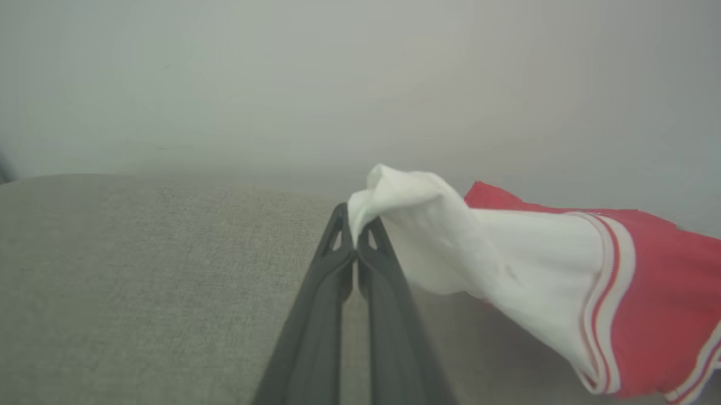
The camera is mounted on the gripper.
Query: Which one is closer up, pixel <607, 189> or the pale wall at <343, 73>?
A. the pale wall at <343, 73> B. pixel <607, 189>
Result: A
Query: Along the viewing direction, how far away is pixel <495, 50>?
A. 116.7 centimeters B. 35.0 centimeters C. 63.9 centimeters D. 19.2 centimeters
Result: B
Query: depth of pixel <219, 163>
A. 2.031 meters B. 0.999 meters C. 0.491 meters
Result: C
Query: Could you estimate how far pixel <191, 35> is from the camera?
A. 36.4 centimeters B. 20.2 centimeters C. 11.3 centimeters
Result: A
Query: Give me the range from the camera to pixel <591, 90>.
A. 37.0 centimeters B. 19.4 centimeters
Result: A
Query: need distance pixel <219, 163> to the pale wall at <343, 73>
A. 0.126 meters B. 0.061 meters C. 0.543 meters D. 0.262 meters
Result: D
